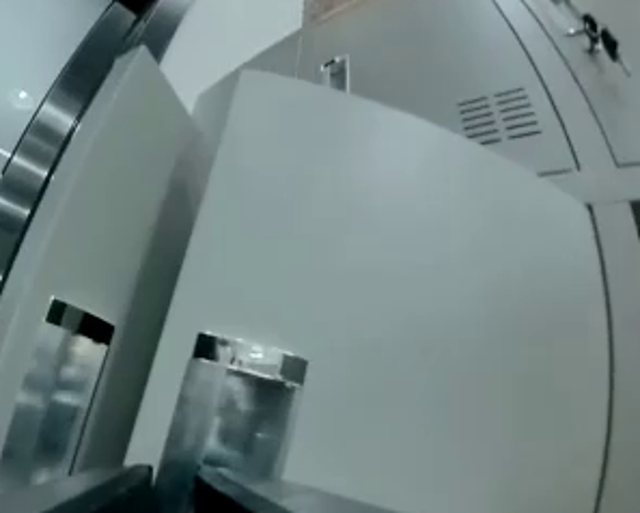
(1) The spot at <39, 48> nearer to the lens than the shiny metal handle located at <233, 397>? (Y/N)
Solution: N
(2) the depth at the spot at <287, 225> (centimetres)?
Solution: Maybe 14.9 cm.
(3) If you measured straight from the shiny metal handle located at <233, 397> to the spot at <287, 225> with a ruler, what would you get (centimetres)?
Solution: About 7.8 cm apart.
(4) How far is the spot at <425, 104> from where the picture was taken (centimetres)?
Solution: Looks like 36.0 cm.
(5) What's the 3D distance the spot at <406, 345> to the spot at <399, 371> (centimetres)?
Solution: Just about 1.2 cm.
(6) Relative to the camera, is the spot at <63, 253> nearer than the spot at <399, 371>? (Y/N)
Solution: Y
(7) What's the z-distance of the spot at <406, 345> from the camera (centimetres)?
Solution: Maybe 15.4 cm.
